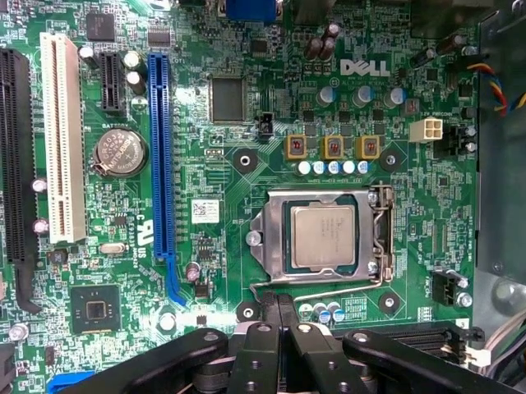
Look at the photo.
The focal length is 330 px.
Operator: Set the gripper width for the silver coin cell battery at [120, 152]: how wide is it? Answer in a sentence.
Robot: It measures about 0.024 m.
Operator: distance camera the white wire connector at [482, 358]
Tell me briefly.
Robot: About 0.163 m from the camera.
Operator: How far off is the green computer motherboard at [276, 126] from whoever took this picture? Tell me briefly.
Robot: 0.162 m, roughly.
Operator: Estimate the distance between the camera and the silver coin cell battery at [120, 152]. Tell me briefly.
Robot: Somewhere near 0.147 m.
